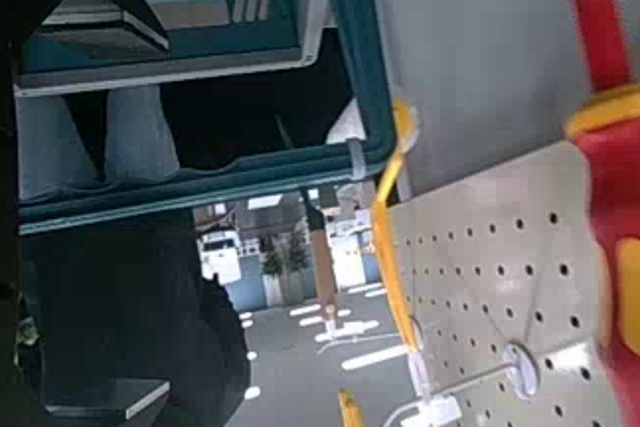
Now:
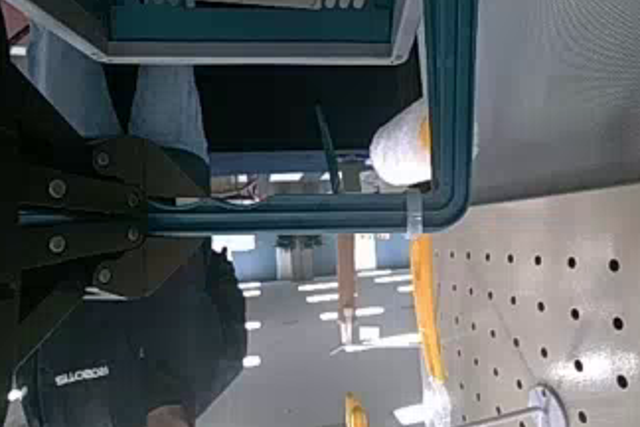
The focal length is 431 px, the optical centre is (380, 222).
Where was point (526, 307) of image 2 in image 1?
[489, 274]
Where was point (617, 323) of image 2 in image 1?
[563, 269]
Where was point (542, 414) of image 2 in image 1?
[515, 369]
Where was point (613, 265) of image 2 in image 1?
[553, 218]
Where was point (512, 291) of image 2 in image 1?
[475, 262]
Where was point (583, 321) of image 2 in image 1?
[536, 275]
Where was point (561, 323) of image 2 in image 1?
[520, 281]
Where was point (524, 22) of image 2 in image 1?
[456, 17]
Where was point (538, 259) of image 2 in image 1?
[492, 228]
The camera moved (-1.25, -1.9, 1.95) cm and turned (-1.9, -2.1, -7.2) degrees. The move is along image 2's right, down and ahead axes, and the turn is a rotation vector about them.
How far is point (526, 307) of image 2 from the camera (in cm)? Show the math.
Match in image 1: (489, 274)
Lens distortion: small
Without the rotation = (489, 274) rotated by (1.9, 2.1, 7.2) degrees = (499, 274)
Shift in y = 274 − 307 = -33 px
Pixels from centre = 274 − 222 = 52 px
Depth = (focal length × move down − pixels from centre × move ahead) ÷ shift = (431 × (-1.9) − 52 × 1.95) ÷ (-33) = (-818.9 − 101.4) ÷ (-33) = -920.3 ÷ (-33) = 27.9 cm
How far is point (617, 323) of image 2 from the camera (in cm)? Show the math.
Match in image 1: (563, 269)
Lens distortion: small
Without the rotation = (563, 269) rotated by (1.9, 2.1, 7.2) degrees = (575, 279)
Shift in y = 279 − 323 = -44 px
Pixels from centre = 279 − 222 = 57 px
Depth = (focal length × move down − pixels from centre × move ahead) ÷ shift = (431 × (-1.9) − 57 × 1.95) ÷ (-44) = (-818.9 − 111.15) ÷ (-44) = -930.05 ÷ (-44) = 21.1 cm
